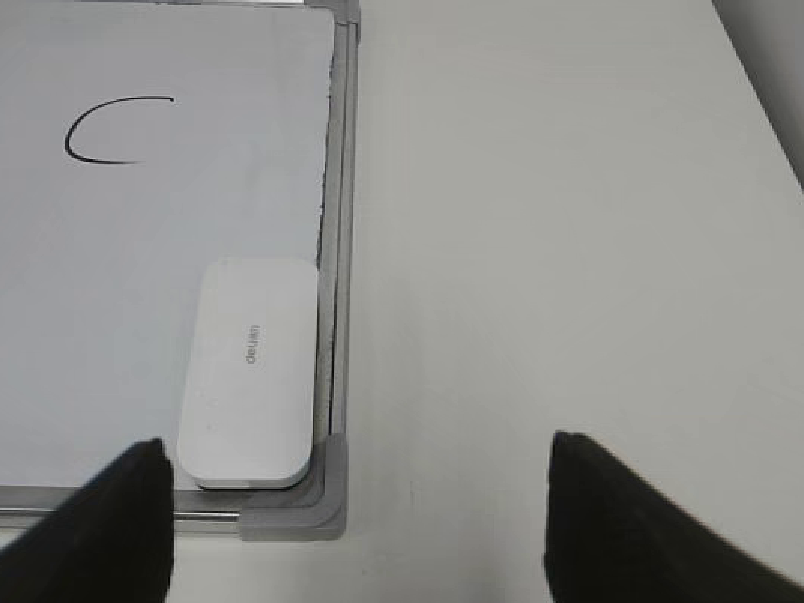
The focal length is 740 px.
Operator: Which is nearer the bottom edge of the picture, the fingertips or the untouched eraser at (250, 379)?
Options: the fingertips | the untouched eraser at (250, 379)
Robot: the fingertips
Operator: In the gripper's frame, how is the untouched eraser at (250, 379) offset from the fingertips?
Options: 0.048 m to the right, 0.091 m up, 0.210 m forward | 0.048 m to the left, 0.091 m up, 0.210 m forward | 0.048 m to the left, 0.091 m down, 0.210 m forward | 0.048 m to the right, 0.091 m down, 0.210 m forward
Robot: 0.048 m to the left, 0.091 m down, 0.210 m forward
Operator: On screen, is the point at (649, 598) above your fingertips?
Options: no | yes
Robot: no
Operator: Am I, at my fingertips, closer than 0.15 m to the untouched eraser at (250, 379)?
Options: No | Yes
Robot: No
